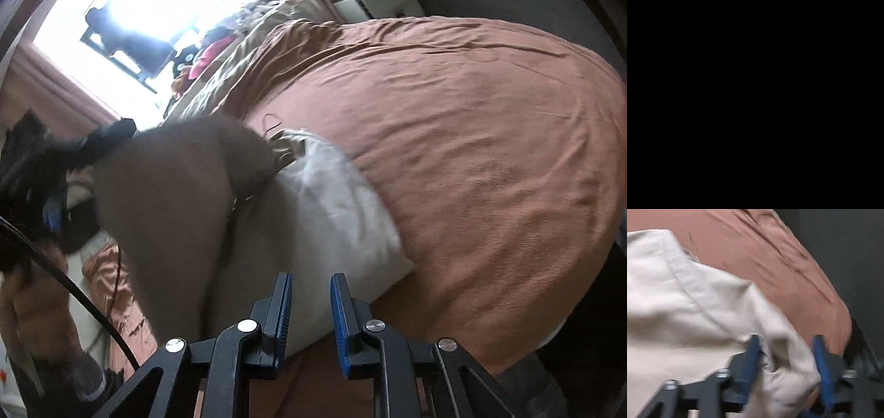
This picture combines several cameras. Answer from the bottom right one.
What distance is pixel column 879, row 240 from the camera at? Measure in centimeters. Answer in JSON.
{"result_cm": 90.1}

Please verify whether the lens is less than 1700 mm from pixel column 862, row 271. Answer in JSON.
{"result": true}

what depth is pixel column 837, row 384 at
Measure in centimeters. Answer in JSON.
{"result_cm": 7.6}

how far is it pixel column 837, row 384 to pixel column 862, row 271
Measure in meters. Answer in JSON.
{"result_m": 1.263}

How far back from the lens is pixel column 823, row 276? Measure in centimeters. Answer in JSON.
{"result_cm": 58.8}

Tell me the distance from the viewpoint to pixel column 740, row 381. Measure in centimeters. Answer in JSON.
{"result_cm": 8.2}

